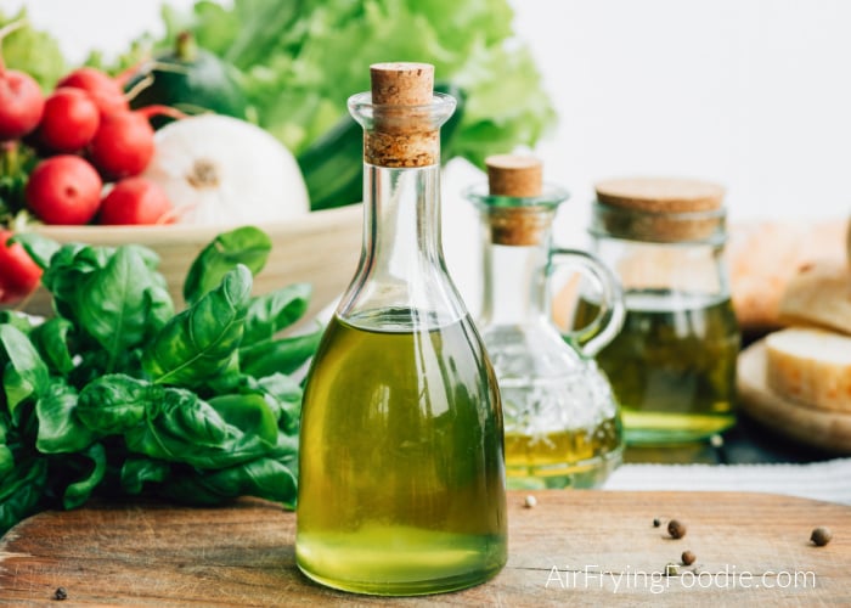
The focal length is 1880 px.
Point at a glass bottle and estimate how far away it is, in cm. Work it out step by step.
Position in the image: (401, 384)
Edge pixels: (401, 63), (401, 592)
Span in the image = 592 − 63 = 529 px
Actual span ≈ 21.8 cm
Depth = focal length × actual span / span in the image = 1880 × 21.8 / 529 = 77.5 cm
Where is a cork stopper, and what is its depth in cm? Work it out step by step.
Position in the image: (660, 208)
Edge pixels: (598, 207), (723, 212)
Span in the image = √((723 − 598)² + (212 − 207)²) = 125 px
Actual span ≈ 6.8 cm
Depth = focal length × actual span / span in the image = 1880 × 6.8 / 125 = 102.3 cm
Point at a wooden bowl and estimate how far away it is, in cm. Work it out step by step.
Position in the image: (286, 263)
Edge pixels: (38, 231), (359, 251)
Span in the image = √((359 − 38)² + (251 − 231)²) = 322 px
Actual span ≈ 17.6 cm
Depth = focal length × actual span / span in the image = 1880 × 17.6 / 322 = 102.8 cm
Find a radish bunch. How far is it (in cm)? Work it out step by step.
Position in the image: (93, 155)
Edge pixels: (78, 69), (105, 223)
Span in the image = √((105 − 78)² + (223 − 69)²) = 156 px
Actual span ≈ 8.8 cm
Depth = focal length × actual span / span in the image = 1880 × 8.8 / 156 = 106.1 cm
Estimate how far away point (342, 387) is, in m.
0.78
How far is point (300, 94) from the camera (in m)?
1.31
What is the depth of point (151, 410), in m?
0.83
